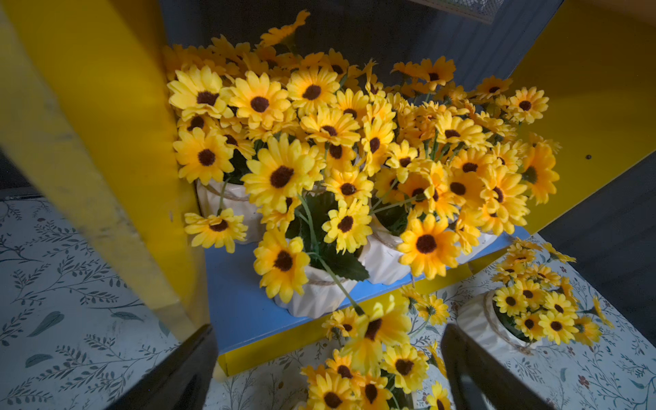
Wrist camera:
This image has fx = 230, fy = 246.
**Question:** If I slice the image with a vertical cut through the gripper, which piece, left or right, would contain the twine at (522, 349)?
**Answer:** right

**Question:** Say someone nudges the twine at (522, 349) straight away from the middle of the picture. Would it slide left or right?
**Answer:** right

